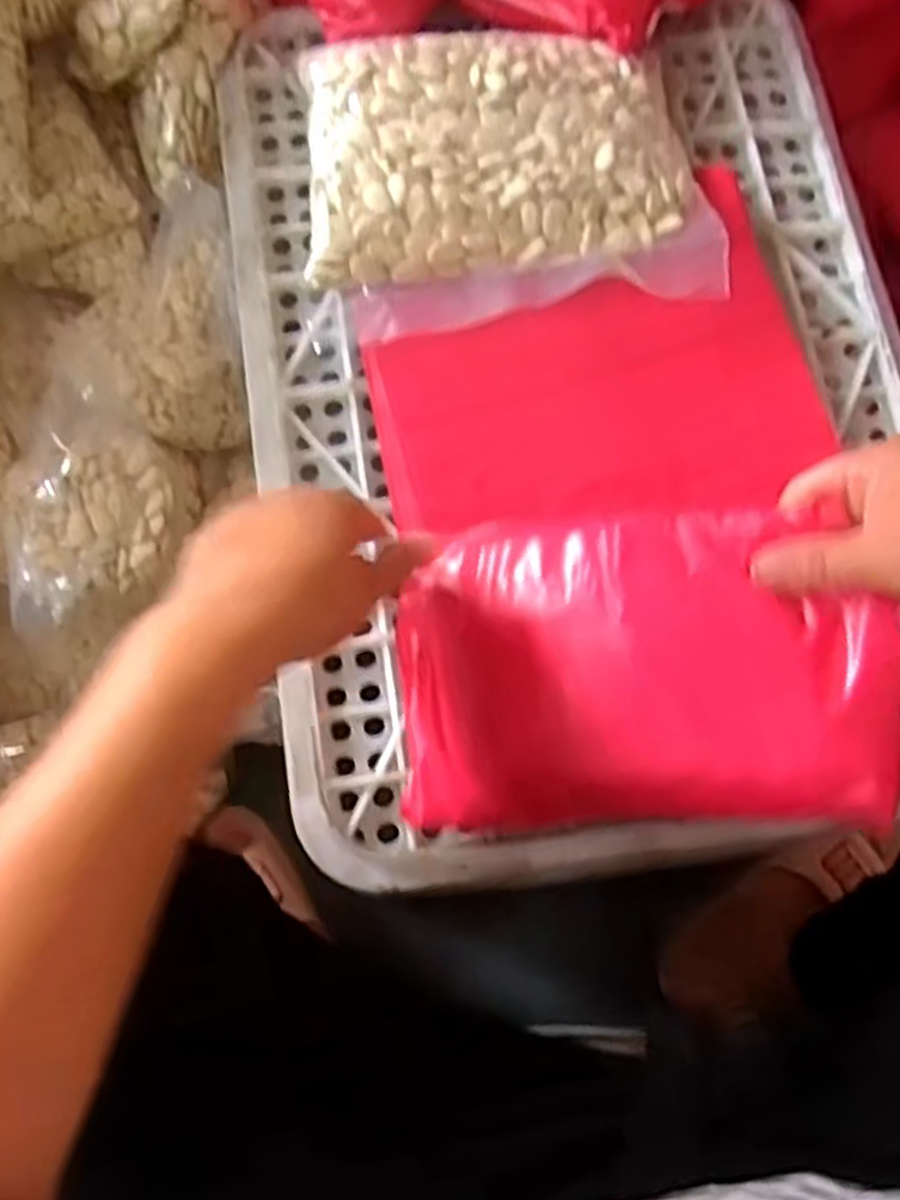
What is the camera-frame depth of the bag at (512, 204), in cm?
54.0
